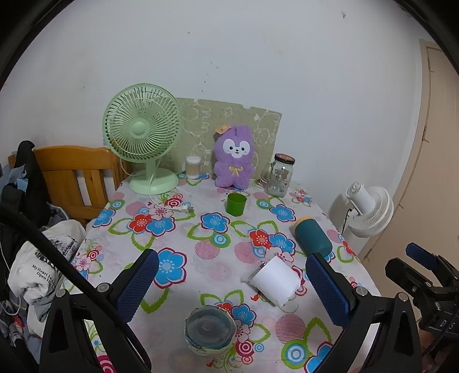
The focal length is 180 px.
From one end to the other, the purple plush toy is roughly 21.4 centimetres.
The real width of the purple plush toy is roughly 12.6 centimetres.
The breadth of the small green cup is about 5.0 centimetres.
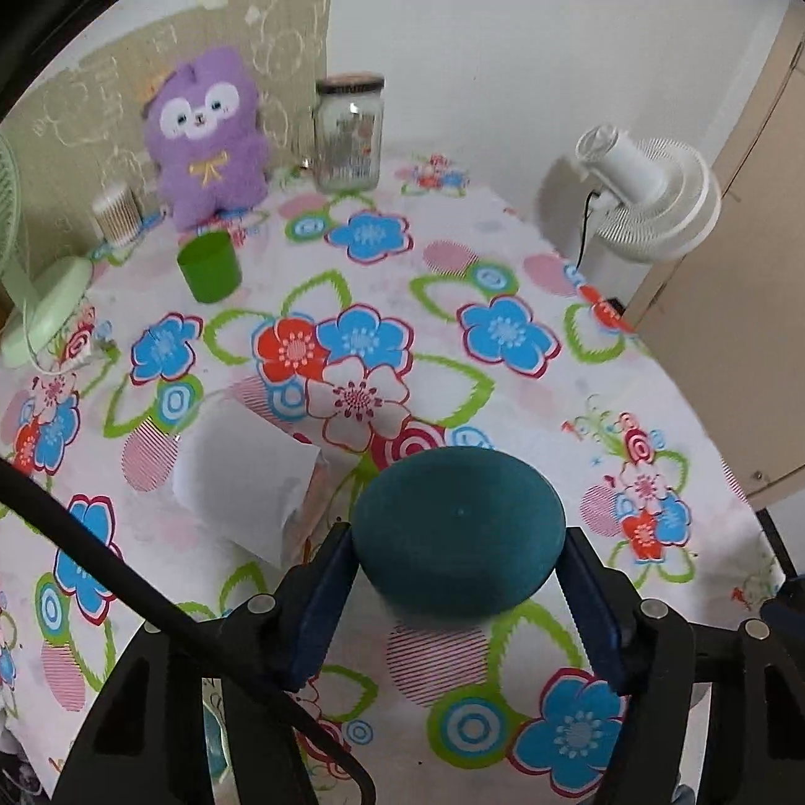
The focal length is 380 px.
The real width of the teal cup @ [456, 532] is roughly 5.9 centimetres.
